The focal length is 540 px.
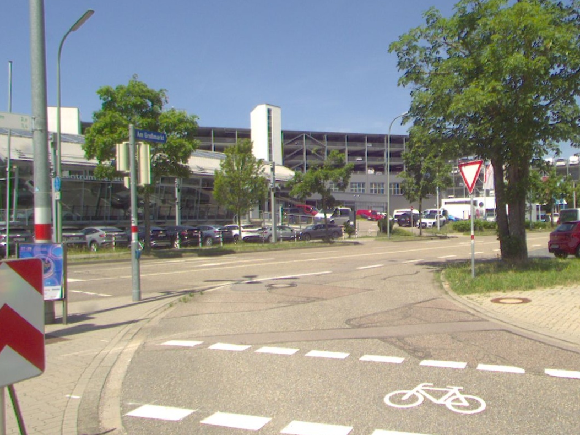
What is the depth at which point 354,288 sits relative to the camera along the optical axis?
13.0 meters

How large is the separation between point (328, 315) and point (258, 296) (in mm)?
2865

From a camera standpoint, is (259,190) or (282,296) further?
(259,190)

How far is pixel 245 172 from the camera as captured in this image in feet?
117

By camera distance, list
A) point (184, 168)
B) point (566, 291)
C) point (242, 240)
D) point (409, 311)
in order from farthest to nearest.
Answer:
point (242, 240) > point (184, 168) > point (566, 291) > point (409, 311)

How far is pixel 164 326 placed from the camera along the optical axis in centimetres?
862

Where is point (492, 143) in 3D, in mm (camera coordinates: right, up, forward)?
(5846, 2050, 15033)

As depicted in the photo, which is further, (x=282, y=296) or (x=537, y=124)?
(x=537, y=124)

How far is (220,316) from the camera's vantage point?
9.30 m

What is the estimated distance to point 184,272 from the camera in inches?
716

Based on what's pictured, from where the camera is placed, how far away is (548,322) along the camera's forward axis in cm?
799

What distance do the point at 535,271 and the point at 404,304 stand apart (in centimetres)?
488

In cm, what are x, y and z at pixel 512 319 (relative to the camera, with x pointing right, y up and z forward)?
(366, -162, 850)

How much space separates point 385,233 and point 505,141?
1383 inches

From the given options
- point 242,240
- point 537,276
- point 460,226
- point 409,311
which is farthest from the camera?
point 460,226

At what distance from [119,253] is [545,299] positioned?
20.7 meters

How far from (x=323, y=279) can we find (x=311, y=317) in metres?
6.08

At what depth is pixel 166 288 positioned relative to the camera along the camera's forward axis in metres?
13.8

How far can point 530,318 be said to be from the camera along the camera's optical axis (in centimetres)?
842

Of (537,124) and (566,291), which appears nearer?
(566,291)

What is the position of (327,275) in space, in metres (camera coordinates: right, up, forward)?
(1.18, -1.70, 16.52)

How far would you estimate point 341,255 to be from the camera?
2555 cm

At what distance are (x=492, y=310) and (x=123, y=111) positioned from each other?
21996mm
